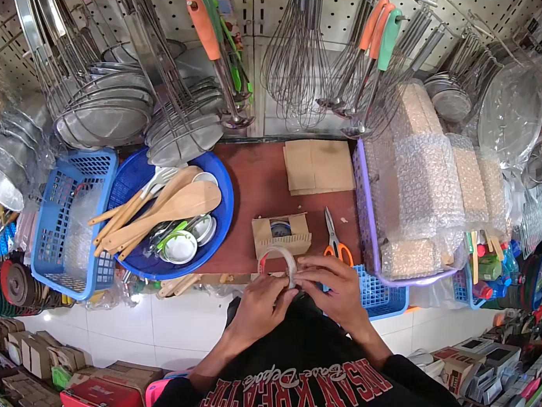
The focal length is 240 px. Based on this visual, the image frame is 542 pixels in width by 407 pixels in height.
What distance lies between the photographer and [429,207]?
1.117ft

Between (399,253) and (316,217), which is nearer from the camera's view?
(399,253)

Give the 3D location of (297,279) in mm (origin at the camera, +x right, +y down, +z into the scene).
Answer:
(40, 112, 342)

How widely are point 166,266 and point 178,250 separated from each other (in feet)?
0.213

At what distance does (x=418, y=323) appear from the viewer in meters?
1.258

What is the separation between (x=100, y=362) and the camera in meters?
1.081

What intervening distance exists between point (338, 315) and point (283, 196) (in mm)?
417

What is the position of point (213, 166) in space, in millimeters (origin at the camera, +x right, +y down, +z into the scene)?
(-142, -91, 576)

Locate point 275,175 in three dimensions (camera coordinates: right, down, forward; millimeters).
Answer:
(14, -81, 705)

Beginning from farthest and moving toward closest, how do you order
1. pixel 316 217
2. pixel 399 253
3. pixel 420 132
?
pixel 316 217 → pixel 399 253 → pixel 420 132

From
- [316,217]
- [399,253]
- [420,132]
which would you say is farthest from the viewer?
[316,217]

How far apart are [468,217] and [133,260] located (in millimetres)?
769

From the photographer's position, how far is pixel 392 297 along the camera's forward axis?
96.2 centimetres

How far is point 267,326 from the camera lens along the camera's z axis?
33.4 centimetres

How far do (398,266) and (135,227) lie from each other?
1.986ft

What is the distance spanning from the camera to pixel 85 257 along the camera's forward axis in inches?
21.92

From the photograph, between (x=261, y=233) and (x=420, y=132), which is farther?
(x=261, y=233)

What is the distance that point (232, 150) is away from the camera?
2.387 feet

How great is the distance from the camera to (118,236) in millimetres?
462

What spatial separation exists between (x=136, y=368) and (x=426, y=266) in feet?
5.349

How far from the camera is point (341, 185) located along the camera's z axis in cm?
68.9

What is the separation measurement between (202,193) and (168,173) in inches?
3.96

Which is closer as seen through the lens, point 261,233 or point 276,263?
point 276,263
